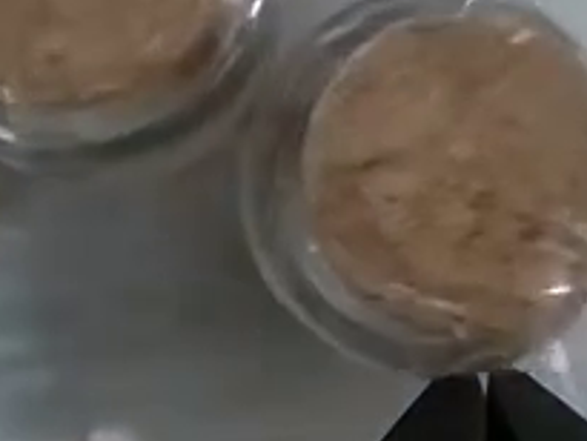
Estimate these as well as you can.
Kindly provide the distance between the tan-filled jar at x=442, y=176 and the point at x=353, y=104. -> 0.011 meters
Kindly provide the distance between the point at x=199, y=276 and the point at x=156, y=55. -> 0.068 meters
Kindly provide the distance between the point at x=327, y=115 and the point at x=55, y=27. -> 0.025 meters
